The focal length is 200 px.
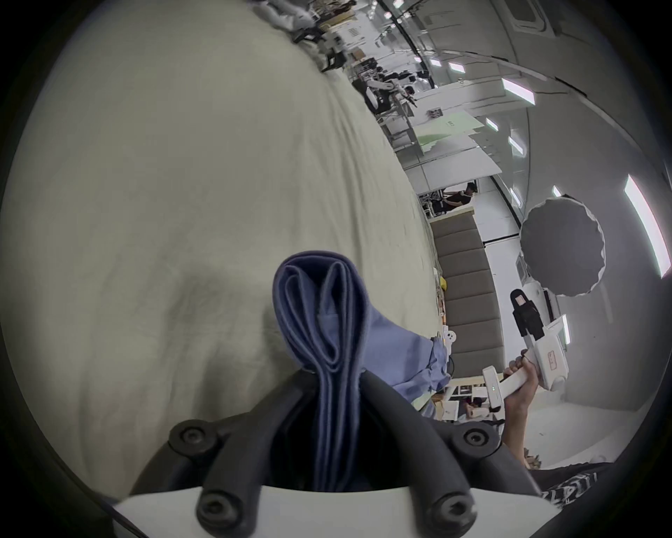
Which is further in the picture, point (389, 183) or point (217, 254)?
point (389, 183)

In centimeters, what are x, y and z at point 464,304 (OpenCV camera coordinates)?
(77.4, 21.0, 102.3)

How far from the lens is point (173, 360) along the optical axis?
0.231 feet

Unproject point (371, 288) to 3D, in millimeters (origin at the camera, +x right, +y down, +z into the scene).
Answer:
(50, 27, 280)

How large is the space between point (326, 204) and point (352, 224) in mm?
58

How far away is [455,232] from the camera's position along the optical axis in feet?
4.050

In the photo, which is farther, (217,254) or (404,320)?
(404,320)

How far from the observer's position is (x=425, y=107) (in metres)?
3.747

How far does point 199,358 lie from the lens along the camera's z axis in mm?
83

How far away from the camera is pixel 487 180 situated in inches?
254.04

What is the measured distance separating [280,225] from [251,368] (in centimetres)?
10.9

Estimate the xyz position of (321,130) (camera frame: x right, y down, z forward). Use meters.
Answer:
(-0.022, -0.208, 0.250)

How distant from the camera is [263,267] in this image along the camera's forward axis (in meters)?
0.132

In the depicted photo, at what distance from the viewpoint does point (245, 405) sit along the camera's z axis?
9.6 centimetres

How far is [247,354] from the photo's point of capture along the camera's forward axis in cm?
10.8

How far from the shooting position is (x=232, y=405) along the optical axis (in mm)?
89

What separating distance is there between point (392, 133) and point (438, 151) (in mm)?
1574

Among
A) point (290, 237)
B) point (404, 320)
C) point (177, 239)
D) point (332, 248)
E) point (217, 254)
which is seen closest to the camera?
point (177, 239)

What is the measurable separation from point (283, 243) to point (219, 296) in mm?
68

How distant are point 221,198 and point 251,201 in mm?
25

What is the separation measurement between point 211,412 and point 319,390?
0.069 m

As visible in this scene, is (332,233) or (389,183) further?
(389,183)

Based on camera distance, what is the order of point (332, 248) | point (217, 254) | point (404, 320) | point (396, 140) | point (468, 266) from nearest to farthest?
point (217, 254), point (332, 248), point (404, 320), point (468, 266), point (396, 140)
